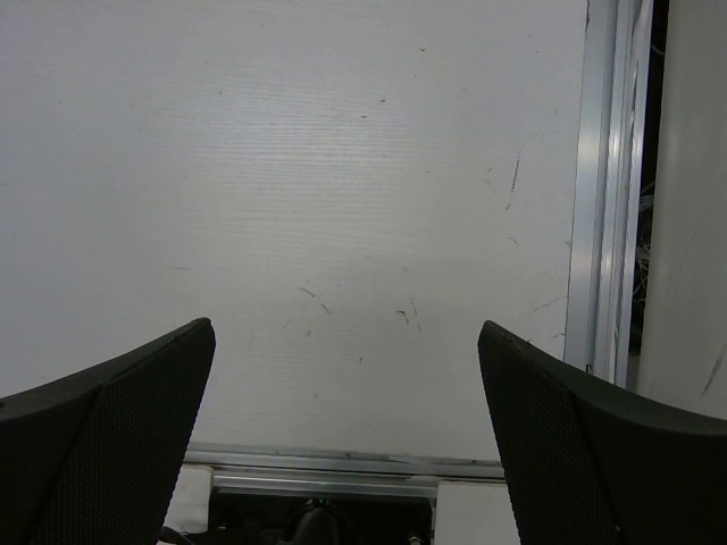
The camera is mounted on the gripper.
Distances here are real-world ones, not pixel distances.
The Euclidean distance from point [127, 198] to point [294, 376] measures 0.217 meters.
Measured point to point, point [366, 143] and point [324, 337] are 0.176 meters apart.
The distance from the camera to point [324, 337] comes out to 0.398 meters.
The distance of point [695, 429] from point [151, 287] is about 0.410 meters.
Point [294, 376] appears at a camera distance of 0.399 meters.
Between point [151, 287] and point [695, 429], the one that comes first in depth is point [695, 429].
The scene depth at point [366, 143] is 0.391 meters.
The distance between the lens and point [127, 198] is 0.392 meters.
